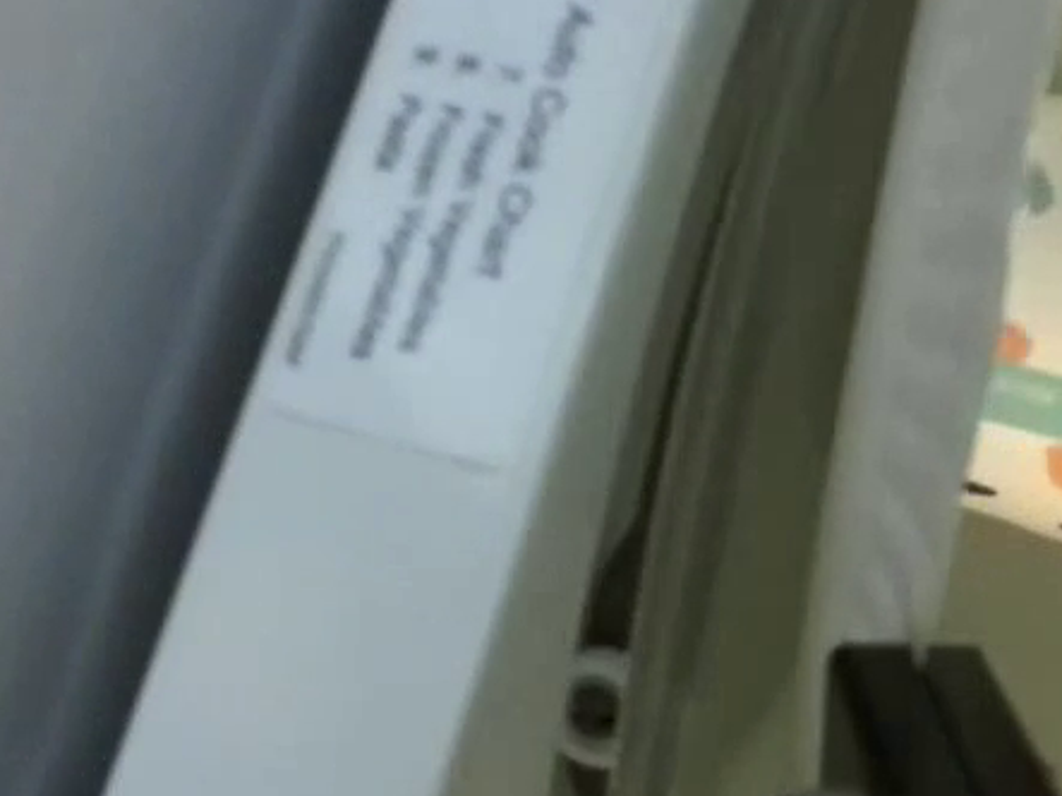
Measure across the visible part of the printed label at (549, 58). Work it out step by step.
Real size: about 2.8 cm
Endpoints: (393, 2), (659, 98)
Apparent size = sqrt((659 - 393)^2 + (98 - 2)^2) = 283 px
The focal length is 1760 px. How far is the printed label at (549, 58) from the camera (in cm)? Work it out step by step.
Distance from the camera = focal length * real size / apparent size = 1760 * 2.8 / 283 = 17.4 cm
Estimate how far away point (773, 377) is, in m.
0.193
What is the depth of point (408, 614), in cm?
15.6
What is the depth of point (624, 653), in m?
0.203
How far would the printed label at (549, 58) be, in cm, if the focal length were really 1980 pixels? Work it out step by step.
Distance from the camera = focal length * real size / apparent size = 1980 * 2.8 / 283 = 19.6 cm
